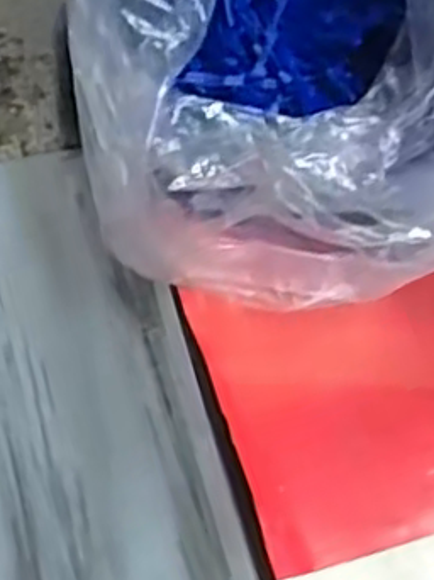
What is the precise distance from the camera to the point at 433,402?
1.107 ft

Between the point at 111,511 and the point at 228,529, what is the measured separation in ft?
0.121

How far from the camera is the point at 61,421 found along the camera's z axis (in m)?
0.316

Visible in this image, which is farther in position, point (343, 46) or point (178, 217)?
point (343, 46)

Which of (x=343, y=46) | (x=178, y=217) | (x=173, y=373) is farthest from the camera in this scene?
(x=343, y=46)

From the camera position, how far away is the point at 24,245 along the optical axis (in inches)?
13.44

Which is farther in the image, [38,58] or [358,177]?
[38,58]

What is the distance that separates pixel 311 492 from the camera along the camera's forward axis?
316 mm

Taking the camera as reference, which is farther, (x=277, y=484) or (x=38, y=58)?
(x=38, y=58)

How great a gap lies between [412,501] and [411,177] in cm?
10.8

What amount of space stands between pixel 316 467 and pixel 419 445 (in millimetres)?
38

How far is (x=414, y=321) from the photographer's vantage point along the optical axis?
1.132 feet

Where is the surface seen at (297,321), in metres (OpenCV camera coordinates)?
(0.028, 0.011, 0.337)

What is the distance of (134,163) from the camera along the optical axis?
294 millimetres

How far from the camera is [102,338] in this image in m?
0.328

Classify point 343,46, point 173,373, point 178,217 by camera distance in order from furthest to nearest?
point 343,46
point 173,373
point 178,217

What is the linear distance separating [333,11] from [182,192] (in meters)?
0.118

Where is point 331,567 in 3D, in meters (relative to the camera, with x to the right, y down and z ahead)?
(0.035, 0.086, 0.308)

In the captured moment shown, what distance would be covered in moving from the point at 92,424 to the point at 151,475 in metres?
0.026

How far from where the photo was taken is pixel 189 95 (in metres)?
0.350

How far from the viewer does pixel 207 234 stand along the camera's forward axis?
0.966 feet

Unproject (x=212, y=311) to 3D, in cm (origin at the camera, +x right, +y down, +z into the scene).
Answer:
(-0.2, 0.7, 33.7)

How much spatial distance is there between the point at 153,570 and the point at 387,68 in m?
0.196
